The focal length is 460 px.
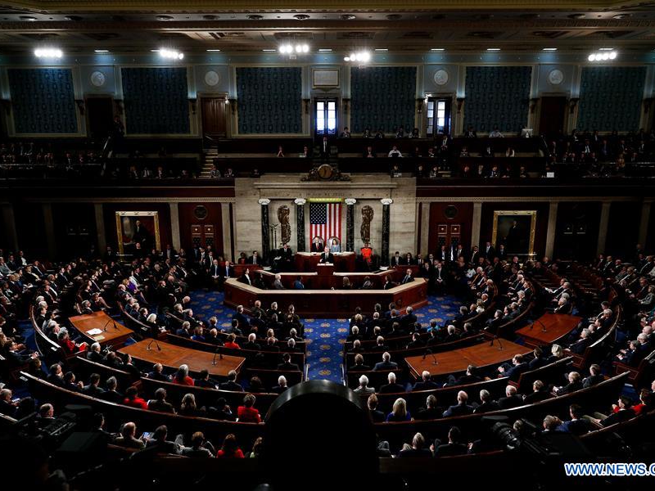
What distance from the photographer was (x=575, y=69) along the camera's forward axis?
21.8 m

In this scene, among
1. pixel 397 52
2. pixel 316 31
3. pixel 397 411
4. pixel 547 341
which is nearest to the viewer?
pixel 397 411

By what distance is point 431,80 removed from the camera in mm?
21981

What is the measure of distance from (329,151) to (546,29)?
9228 millimetres

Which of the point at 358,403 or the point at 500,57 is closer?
the point at 358,403

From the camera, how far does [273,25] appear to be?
16132 mm

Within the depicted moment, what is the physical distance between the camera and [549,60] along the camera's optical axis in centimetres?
2170

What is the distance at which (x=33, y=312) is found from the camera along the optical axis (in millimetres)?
10908

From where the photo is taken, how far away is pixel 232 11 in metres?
14.4

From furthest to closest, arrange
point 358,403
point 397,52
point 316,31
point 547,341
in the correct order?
point 397,52 → point 316,31 → point 547,341 → point 358,403

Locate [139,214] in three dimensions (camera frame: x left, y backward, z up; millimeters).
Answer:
(7637, -18803, 1245)

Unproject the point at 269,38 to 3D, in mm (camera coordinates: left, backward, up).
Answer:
(2380, -19098, 8517)

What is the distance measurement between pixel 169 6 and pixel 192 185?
21.4 ft

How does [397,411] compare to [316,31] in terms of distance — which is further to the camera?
[316,31]

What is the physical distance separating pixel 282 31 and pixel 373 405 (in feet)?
48.6

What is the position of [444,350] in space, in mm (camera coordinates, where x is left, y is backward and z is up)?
(-2440, -9646, -2187)

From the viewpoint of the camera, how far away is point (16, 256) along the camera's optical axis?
1780cm

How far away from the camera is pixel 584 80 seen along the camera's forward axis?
21973 millimetres

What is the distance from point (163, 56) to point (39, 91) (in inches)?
250

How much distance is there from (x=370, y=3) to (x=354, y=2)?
1.69 feet

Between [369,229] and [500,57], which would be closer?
[369,229]

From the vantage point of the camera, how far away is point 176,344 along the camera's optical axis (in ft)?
32.5

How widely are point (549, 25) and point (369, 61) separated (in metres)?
8.06
